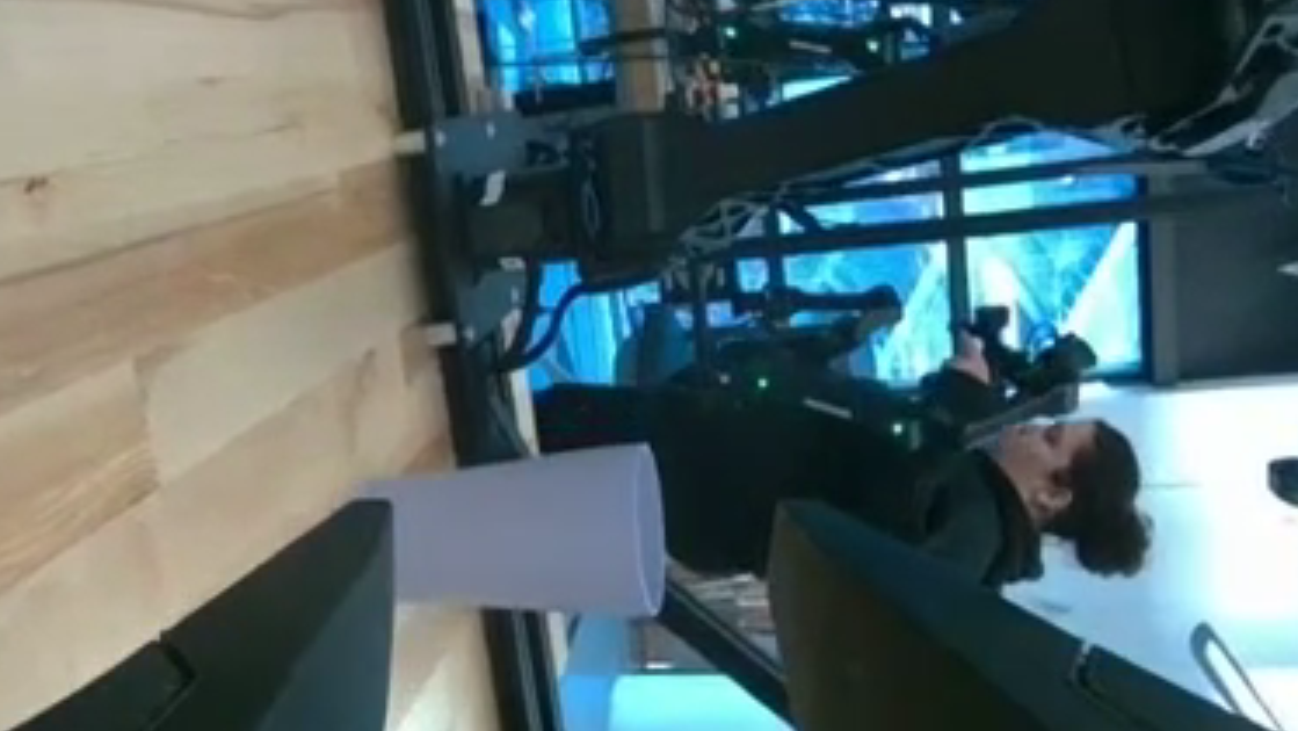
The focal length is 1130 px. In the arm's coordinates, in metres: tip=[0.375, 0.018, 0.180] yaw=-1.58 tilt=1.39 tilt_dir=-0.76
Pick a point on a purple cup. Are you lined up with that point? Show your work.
Purple cup: at (527, 537)
Going straight down, the gripper lands: left of the picture
Gap right in the picture: about 0.365 m
Gap up in the picture: about 0.110 m
Picture right, in the arm's axes = (cos(yaw), sin(yaw)) = (cos(-1.58), sin(-1.58)) = (-0.009, -1.000)
Picture up, in the arm's axes = (-sin(yaw), cos(yaw)) = (1.000, -0.009)
Move = gap right * picture right + gap up * picture up = 0.365 * (-0.009, -1.000) + 0.110 * (1.000, -0.009) = (0.107, -0.366) m
Goal = tip + move = (0.375, 0.018) + (0.107, -0.366) = (0.482, -0.348) m
Length of the move = sqrt(0.107^2 + (-0.366)^2) = 0.381 m
Lined up (within 0.02 m)? 0.381 >= 0.02, so no
